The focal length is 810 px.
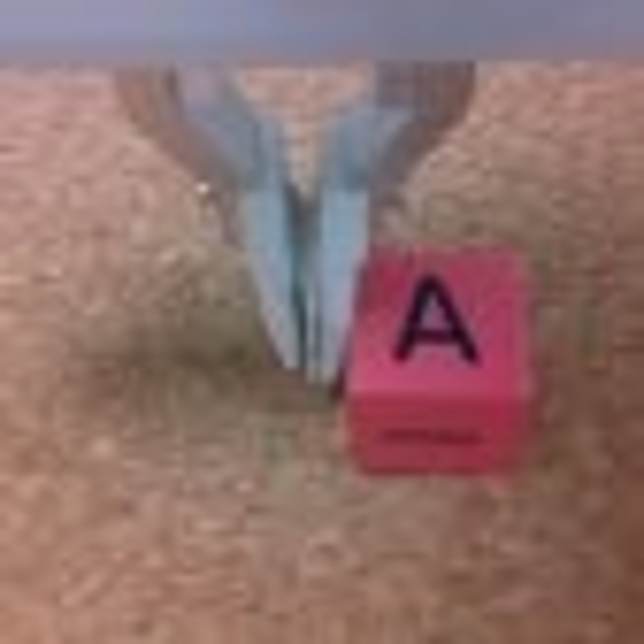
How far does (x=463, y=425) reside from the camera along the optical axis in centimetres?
15.8

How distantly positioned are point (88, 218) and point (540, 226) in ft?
0.422

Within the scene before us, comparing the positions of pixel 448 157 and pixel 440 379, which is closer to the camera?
pixel 440 379

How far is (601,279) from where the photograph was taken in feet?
0.662

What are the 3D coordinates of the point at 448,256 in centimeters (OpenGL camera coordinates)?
(2.5, 1.4, -16.9)

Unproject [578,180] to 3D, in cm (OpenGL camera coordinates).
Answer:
(6.8, 3.9, -22.2)

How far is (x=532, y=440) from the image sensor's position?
0.588ft

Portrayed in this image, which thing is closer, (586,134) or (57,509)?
(57,509)

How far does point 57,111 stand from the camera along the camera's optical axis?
26.8 centimetres

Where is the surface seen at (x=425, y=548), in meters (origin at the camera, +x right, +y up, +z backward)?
(0.020, -0.047, -0.168)

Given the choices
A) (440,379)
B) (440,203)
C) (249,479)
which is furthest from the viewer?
(440,203)

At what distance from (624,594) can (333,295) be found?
82 mm

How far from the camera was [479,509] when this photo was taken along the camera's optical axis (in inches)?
6.75

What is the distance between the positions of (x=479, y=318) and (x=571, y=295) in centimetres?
5.1

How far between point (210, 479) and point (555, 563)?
0.250ft

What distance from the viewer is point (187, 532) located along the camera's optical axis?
177 millimetres

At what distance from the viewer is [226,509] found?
179 millimetres

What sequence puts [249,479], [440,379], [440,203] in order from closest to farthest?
[440,379] → [249,479] → [440,203]

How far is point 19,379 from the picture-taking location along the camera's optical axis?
0.207 meters

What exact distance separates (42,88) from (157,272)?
99 mm

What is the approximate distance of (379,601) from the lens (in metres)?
0.163

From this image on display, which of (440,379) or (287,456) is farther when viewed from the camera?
(287,456)

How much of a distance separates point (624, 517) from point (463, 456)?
35 millimetres
